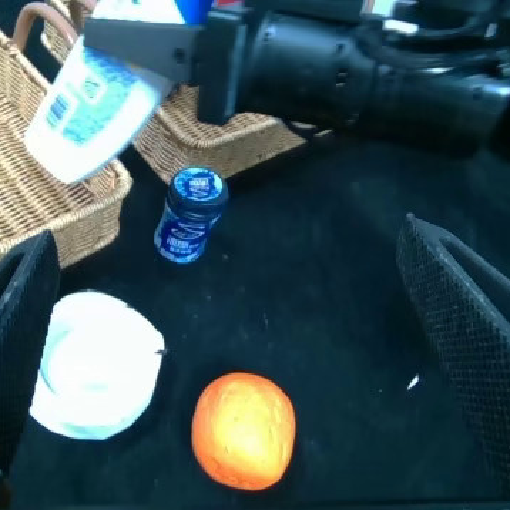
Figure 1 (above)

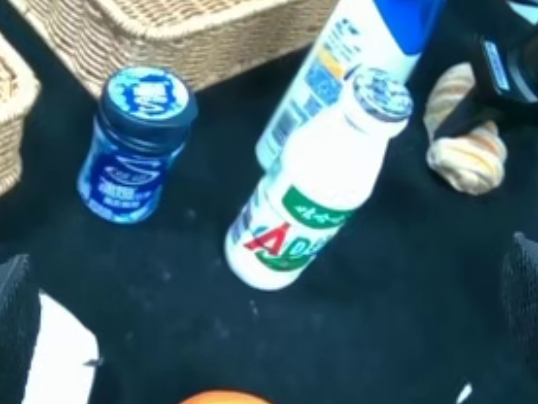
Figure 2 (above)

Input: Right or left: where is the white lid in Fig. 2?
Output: Right
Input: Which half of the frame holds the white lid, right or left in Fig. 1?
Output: Left
